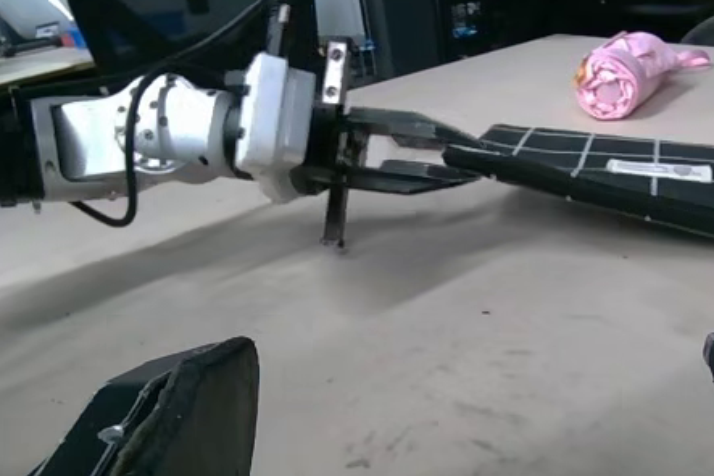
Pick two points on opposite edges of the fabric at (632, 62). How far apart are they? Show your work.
True size ≈ 6.0 cm
Endpoints: (617, 37), (653, 95)
Size in the image = √((653 − 617)² + (95 − 37)²) = 68 px
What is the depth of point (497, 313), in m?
0.303
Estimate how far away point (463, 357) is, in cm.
27.7
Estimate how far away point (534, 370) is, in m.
0.262
